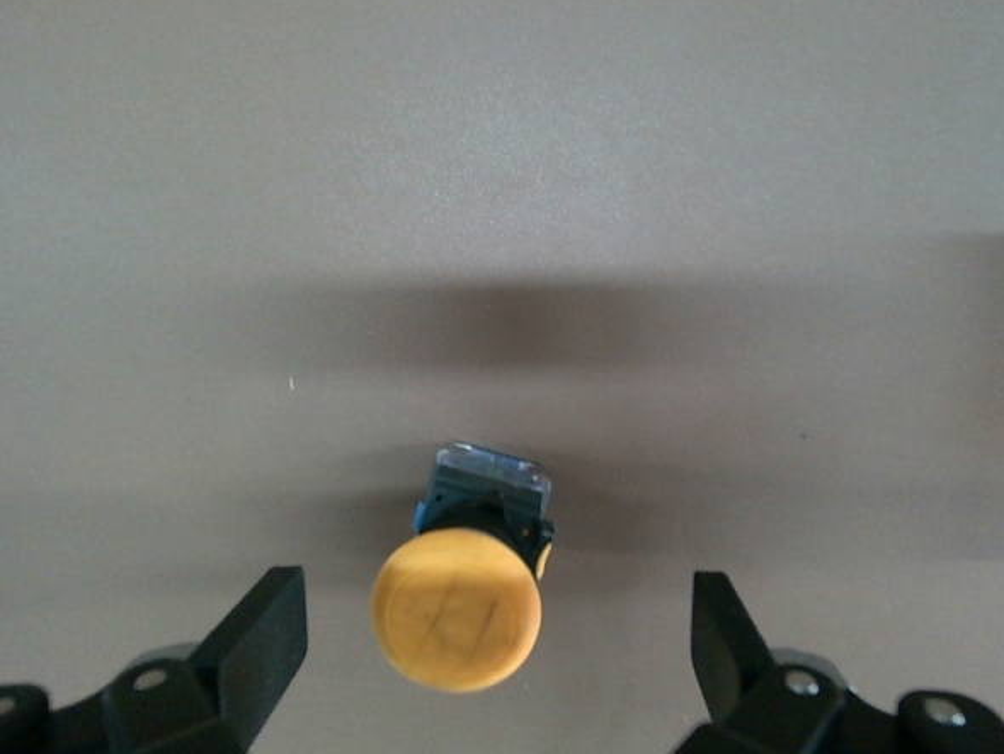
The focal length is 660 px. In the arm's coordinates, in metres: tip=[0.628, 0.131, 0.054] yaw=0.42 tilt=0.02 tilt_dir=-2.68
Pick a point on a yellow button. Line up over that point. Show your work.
Yellow button: at (455, 601)
Going straight down, the gripper lands at: (505, 587)
Gap right in the image ≈ -0.011 m
Gap up in the image ≈ 0.006 m (measured parallel to the ground, though from here the point appears below the landing spot)
Image right, in the arm's axes = (cos(yaw), sin(yaw)) = (cos(0.42), sin(0.42)) = (0.913, 0.408)
Image up, in the arm's axes = (-sin(yaw), cos(yaw)) = (-0.408, 0.913)
Move = gap right * image right + gap up * image up = -0.011 * (0.913, 0.408) + 0.006 * (-0.408, 0.913) = (-0.012, 0.001) m
New position = tip + move = (0.628, 0.131) + (-0.012, 0.001) = (0.616, 0.132) m
Length of the move = sqrt((-0.012)^2 + 0.001^2) = 0.012 m
Lined up before the move (within 0.02 m)? 0.012 < 0.02, so yes
